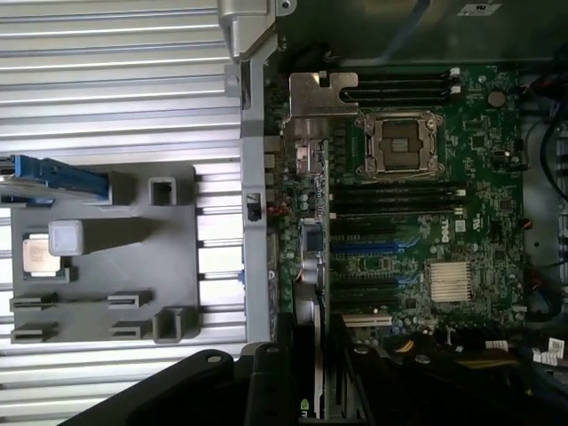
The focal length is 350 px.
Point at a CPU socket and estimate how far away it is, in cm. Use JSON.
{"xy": [399, 138], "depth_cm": 39.6}
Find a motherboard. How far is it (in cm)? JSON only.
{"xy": [414, 179], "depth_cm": 39.8}
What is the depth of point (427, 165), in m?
0.395
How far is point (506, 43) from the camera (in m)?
0.355
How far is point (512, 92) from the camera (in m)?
0.400
